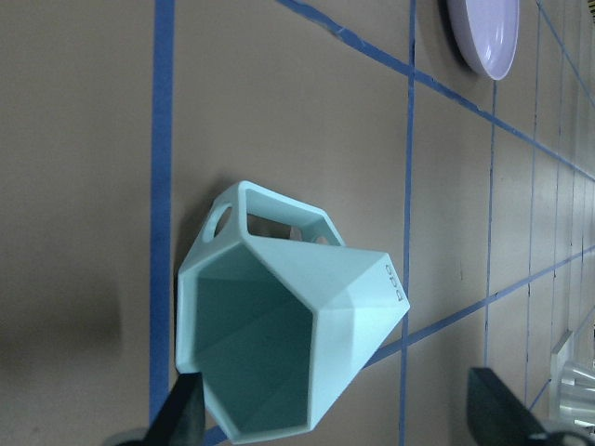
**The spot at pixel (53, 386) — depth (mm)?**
Approx. 158 mm.

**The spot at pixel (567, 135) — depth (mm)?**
Approx. 1016 mm.

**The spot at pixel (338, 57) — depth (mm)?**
Approx. 291 mm.

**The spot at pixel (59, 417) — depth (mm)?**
Approx. 159 mm.

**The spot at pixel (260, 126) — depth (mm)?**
Approx. 236 mm.

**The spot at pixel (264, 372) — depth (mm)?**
Approx. 208 mm.

